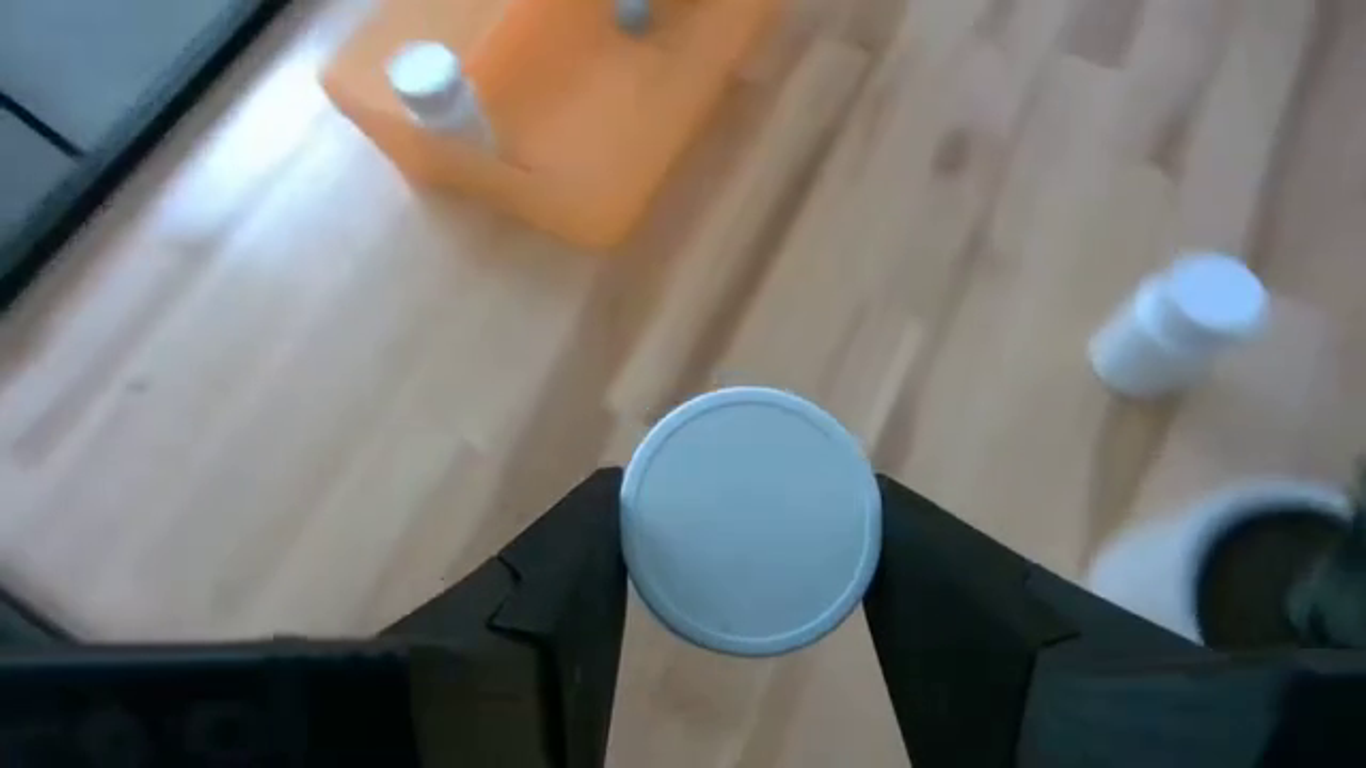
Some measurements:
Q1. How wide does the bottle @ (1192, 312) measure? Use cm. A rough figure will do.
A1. 4

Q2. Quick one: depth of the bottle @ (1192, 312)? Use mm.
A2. 279

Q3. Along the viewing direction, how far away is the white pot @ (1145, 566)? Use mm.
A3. 258

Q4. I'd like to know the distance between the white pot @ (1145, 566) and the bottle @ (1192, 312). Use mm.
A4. 106

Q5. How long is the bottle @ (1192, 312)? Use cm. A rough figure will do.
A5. 8

